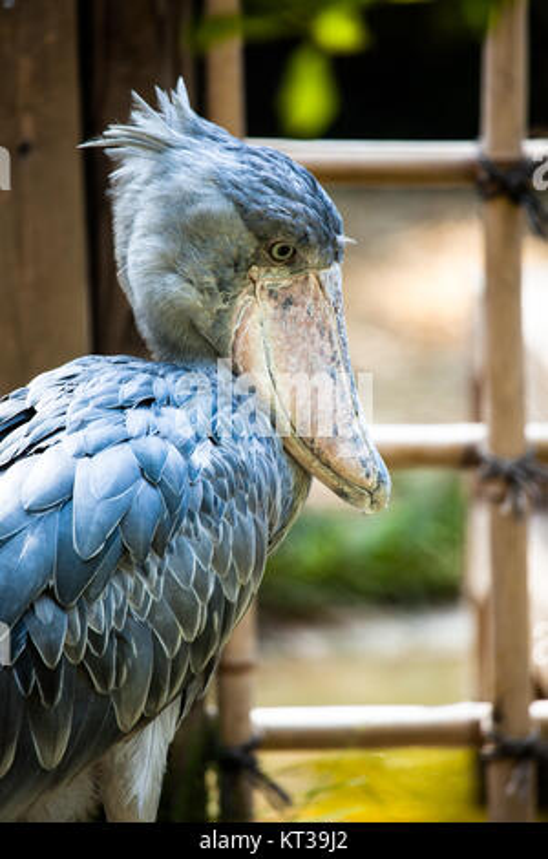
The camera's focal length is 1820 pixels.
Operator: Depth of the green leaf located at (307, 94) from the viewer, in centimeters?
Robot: 138.7 cm.
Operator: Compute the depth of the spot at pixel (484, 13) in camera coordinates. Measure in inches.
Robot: 52.7 in.
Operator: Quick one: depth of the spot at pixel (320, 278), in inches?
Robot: 78.3 in.
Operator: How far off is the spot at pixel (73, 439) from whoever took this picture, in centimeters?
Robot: 189.1 cm.
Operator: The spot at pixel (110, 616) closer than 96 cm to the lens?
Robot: Nope.
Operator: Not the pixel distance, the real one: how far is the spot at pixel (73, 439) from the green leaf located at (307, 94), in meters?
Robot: 0.615 m.
